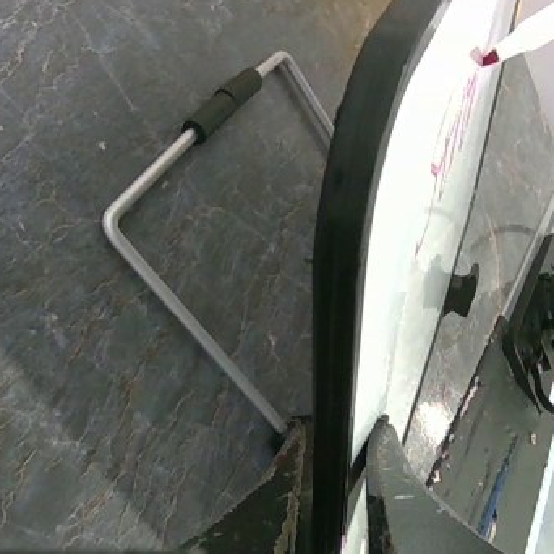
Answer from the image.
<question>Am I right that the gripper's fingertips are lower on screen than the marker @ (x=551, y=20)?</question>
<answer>yes</answer>
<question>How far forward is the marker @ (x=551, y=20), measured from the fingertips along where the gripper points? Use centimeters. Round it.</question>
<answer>about 10 cm</answer>
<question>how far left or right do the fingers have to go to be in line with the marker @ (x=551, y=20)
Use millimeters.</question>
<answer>57 mm right</answer>
